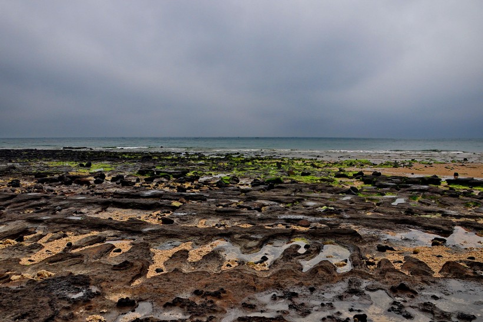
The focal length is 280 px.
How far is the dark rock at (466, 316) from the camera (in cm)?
463.3
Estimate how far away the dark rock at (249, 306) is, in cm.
496.9
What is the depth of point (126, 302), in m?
4.902
